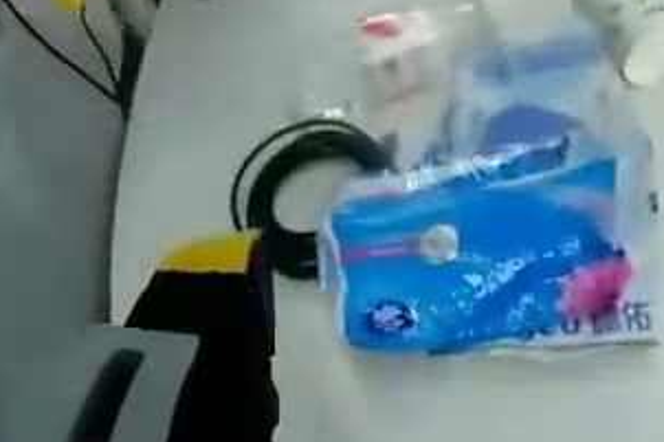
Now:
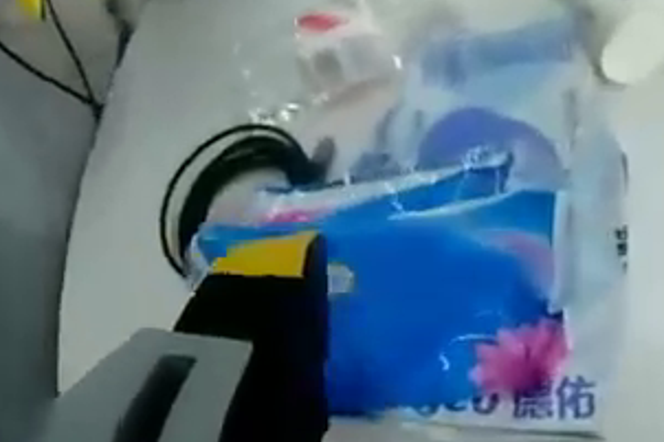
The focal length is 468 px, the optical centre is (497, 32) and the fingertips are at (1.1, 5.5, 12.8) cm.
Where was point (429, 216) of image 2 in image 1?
[517, 184]
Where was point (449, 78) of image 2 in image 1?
[498, 80]
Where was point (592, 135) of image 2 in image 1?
[624, 124]
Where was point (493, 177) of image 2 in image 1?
[548, 156]
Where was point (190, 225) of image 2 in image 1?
[260, 207]
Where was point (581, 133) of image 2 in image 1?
[614, 122]
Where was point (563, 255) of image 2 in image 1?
[621, 207]
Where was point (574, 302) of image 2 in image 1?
[629, 242]
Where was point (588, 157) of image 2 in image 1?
[624, 139]
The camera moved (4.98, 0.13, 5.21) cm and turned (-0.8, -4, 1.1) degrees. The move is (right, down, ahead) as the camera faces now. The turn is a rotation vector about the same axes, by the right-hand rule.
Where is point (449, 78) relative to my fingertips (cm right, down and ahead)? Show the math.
In image 1: (498, 80)
Lens distortion: small
With the camera's turn undone = (498, 80) rotated by (0.8, 4, -1.1) degrees = (532, 73)
Shift in x = 532 - 449 = 83 px
Pixels from centre = 532 - 497 = 35 px
Depth = (focal length · move right - pixels from centre · move ahead) / shift = (468 · 4.98 - 35 · 5.21) / 83 = (2330.64 - 182.35) / 83 = 2148.29 / 83 = 25.9 cm
Right of the camera = (x - centre x) · depth / focal length = (449 - 497) · 25.9 / 468 = -2.7 cm
Down from the camera = (y - centre y) · depth / focal length = (78 - 32) · 25.9 / 468 = 2.5 cm
Offset = (right, down, depth) - fingertips = (-2.7, 2.5, 25.9) - (1.1, 5.5, 12.8) = (-3.8, -3.0, 13.1) cm
Between the fingers? no
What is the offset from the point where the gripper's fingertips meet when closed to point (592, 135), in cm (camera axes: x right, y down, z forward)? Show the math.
In image 1: (624, 124)
Lens distortion: small
With the camera's turn undone = (624, 124) rotated by (0.8, 4, -1.1) degrees = (661, 116)
Shift in x = 661 - 592 = 69 px
Pixels from centre = 661 - 497 = 164 px
Depth = (focal length · move right - pixels from centre · move ahead) / shift = (468 · 4.98 - 164 · 5.21) / 69 = (2330.64 - 854.44) / 69 = 1476.2 / 69 = 21.4 cm
Right of the camera ≈ 4.5 cm
Down from the camera ≈ 4.9 cm
Offset = (right, down, depth) - fingertips = (4.5, 4.9, 21.4) - (1.1, 5.5, 12.8) = (3.4, -0.6, 8.6) cm
Between the fingers? no
